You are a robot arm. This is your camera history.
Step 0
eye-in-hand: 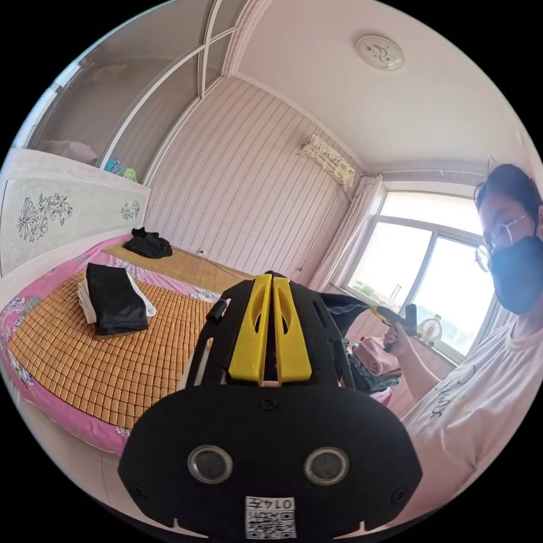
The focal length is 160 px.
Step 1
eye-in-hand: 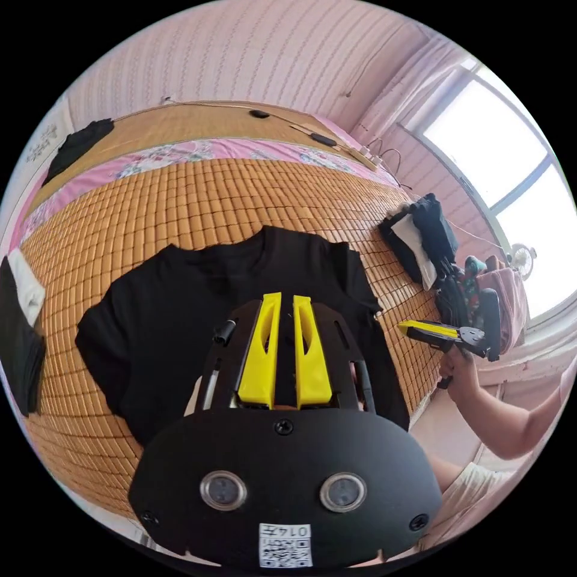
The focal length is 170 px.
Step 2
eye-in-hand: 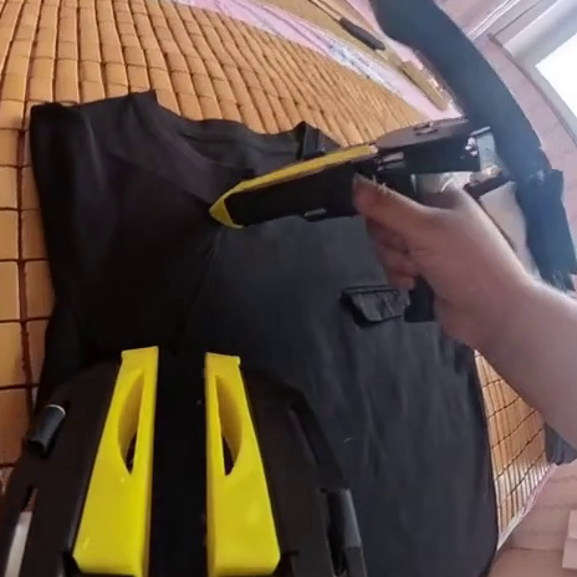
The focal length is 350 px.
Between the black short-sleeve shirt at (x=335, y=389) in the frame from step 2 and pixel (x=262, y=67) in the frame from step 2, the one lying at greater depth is pixel (x=262, y=67) in the frame from step 2.
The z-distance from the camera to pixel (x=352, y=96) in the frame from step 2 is 55 cm.
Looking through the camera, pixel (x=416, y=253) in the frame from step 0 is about 150 cm away.
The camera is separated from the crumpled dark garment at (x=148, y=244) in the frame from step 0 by 121 cm.
